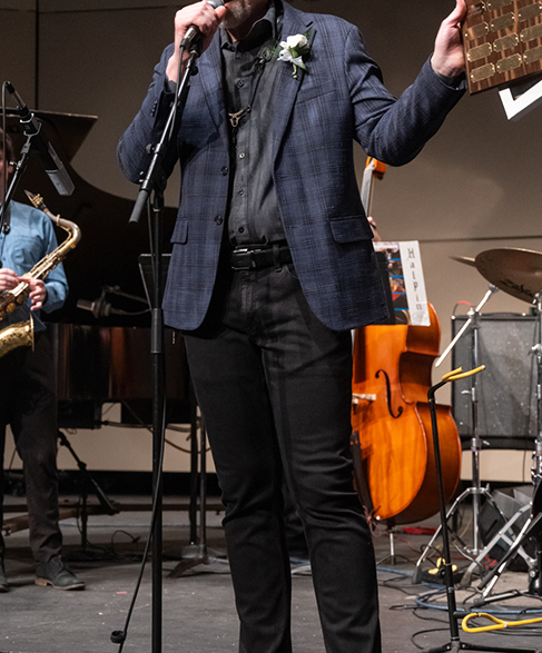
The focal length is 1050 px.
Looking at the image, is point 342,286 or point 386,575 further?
point 386,575

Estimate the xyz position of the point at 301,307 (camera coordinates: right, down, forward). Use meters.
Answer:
(0.06, -0.04, 2.10)

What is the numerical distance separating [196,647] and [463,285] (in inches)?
188

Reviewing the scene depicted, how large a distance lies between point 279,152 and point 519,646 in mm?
1760

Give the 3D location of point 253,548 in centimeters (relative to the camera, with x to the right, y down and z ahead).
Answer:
(-4, 47, 219)

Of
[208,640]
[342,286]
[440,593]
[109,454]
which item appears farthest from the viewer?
[109,454]

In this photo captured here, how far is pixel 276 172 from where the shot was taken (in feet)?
6.91

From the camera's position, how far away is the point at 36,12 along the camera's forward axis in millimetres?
7709

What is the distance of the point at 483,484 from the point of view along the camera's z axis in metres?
7.50

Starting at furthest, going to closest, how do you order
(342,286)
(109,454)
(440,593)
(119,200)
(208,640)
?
1. (109,454)
2. (119,200)
3. (440,593)
4. (208,640)
5. (342,286)

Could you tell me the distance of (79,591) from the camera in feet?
13.2

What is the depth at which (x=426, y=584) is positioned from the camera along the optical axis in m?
4.20

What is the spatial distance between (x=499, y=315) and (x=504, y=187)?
226 cm

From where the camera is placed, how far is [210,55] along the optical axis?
88.8 inches

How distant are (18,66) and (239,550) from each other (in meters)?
6.23

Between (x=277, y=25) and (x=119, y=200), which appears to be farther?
(x=119, y=200)

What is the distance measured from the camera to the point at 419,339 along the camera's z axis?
14.6 ft

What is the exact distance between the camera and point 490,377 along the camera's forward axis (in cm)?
531

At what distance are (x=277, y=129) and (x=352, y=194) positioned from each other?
0.66 ft

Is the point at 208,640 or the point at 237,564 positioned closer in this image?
the point at 237,564

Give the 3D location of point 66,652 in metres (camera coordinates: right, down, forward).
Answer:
(-0.58, 0.93, 2.96)

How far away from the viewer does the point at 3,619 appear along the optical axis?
3.47 meters

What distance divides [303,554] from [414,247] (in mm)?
1530
